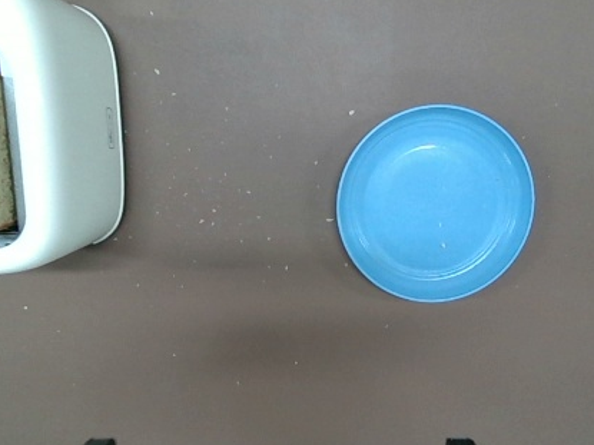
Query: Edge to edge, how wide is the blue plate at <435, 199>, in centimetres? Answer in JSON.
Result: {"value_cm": 19.7}
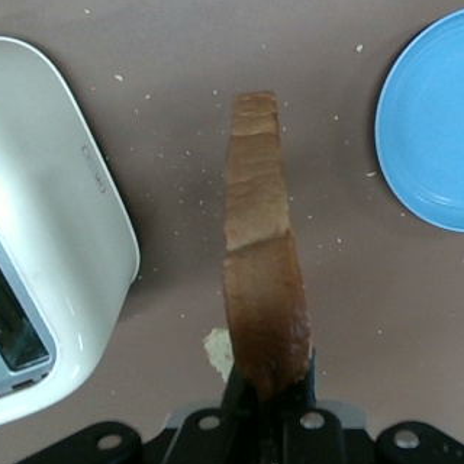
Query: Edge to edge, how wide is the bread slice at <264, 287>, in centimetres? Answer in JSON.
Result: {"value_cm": 1.7}
